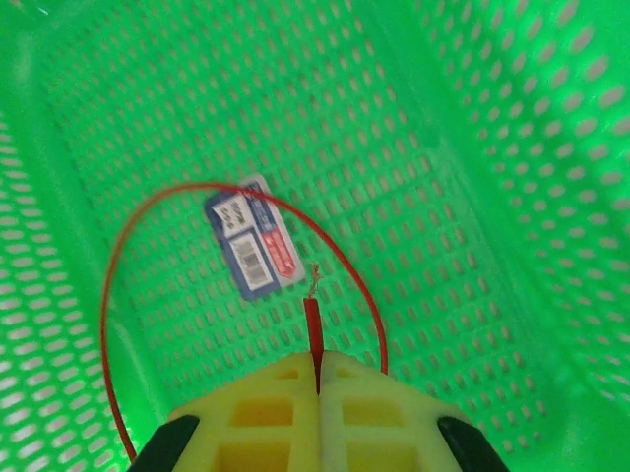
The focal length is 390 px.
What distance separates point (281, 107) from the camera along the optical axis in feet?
0.592

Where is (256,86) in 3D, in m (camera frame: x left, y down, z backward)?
(0.027, -0.071, -0.182)

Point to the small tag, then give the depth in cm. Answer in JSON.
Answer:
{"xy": [254, 248], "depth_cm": 18.6}

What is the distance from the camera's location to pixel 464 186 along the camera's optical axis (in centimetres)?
16.3

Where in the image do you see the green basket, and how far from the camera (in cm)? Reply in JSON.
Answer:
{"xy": [492, 177], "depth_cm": 15.1}

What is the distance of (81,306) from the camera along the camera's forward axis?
198 millimetres

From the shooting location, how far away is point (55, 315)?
18.6 cm

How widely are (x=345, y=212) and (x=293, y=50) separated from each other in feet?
0.257

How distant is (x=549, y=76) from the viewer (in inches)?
3.96

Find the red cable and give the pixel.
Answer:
(313,324)

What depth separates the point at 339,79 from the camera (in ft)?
0.570

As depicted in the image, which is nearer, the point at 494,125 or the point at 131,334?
the point at 494,125

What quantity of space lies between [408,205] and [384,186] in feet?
0.044

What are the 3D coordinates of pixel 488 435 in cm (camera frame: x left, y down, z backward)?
(-7.7, 8.7, -16.8)

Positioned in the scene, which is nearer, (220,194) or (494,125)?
(494,125)

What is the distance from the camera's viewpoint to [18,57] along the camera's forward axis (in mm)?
204

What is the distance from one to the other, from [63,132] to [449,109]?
197 mm

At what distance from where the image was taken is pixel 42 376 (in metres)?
0.172

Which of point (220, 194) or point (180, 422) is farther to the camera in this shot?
point (220, 194)

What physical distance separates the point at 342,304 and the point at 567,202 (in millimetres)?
99
